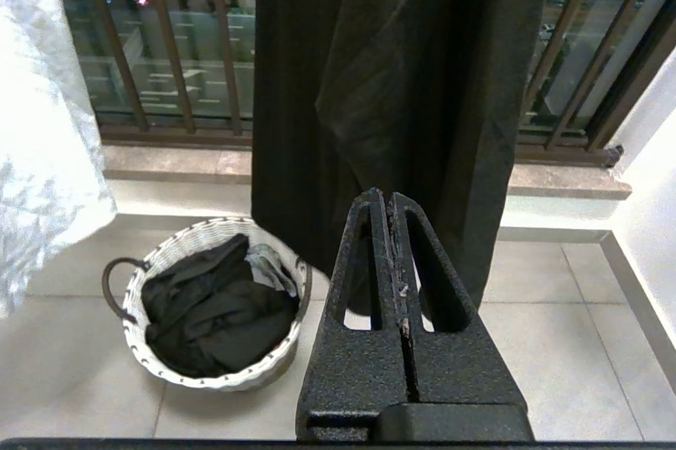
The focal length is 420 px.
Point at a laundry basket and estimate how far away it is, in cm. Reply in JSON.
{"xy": [207, 233], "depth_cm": 96.3}
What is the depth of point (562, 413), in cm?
105.0
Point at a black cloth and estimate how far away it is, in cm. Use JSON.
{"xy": [221, 317], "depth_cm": 84.1}
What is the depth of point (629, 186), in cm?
117.8
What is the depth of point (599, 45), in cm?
103.0
